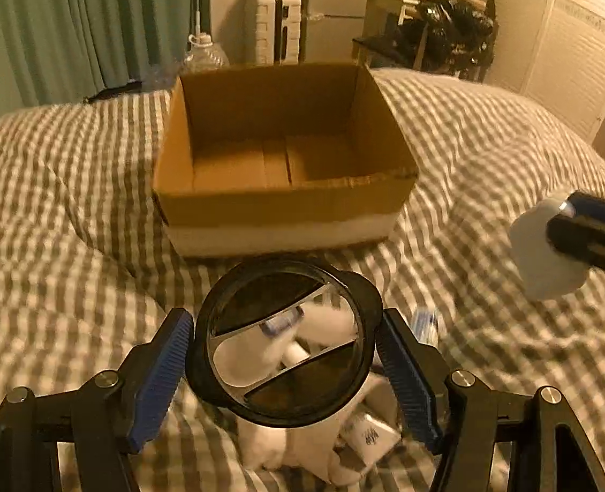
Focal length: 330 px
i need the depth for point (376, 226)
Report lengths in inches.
approximately 11.5 in
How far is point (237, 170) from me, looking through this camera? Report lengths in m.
approximately 0.379 m
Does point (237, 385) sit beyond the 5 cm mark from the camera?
yes
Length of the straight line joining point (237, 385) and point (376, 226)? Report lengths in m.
approximately 0.212 m
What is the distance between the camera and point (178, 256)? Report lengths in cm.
approximately 31.5 cm
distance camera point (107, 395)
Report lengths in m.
approximately 0.065 m
